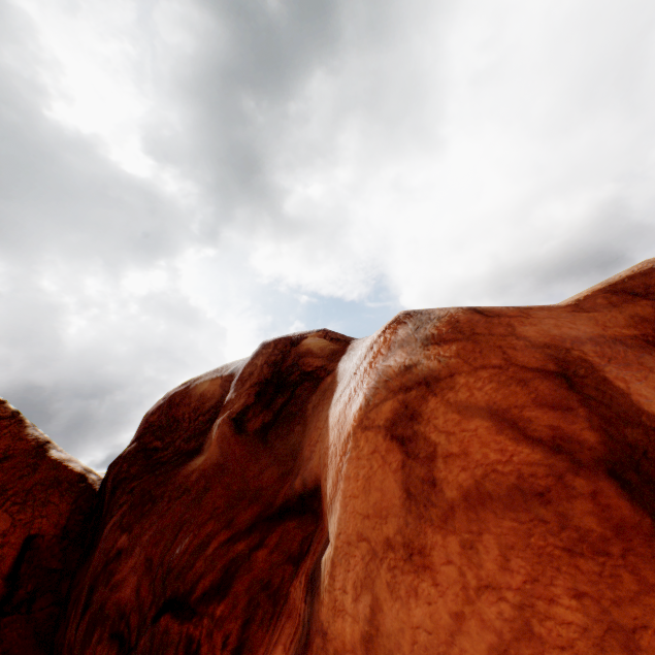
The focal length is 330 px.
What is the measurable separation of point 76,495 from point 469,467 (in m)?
12.8

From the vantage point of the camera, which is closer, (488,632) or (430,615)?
(488,632)

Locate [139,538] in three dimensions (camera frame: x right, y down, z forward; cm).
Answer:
(-393, 444, 689)

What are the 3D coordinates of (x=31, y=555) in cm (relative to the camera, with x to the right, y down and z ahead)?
(-823, 636, 915)

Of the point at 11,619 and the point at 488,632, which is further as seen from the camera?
the point at 11,619

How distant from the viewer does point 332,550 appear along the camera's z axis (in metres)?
3.37

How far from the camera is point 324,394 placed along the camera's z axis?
6.46 meters

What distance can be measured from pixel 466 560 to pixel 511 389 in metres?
1.54

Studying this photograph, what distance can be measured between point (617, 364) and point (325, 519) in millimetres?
3753

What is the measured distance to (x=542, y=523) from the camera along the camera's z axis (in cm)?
236

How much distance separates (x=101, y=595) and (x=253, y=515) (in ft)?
14.6

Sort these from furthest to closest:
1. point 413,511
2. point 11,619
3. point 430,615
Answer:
point 11,619 → point 413,511 → point 430,615

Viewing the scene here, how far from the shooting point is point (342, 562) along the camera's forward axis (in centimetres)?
322

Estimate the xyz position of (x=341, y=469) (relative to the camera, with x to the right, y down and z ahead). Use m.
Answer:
(0.16, 1.65, 3.79)

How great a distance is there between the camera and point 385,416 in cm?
377

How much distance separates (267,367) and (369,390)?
4.78m

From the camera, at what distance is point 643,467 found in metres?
2.35

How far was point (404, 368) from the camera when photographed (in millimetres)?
4134

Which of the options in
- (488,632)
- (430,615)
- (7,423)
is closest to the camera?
(488,632)

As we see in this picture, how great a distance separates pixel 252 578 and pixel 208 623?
0.70m

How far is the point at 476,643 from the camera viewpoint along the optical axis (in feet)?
7.39

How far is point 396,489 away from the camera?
319 cm

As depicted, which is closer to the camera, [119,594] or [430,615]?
[430,615]
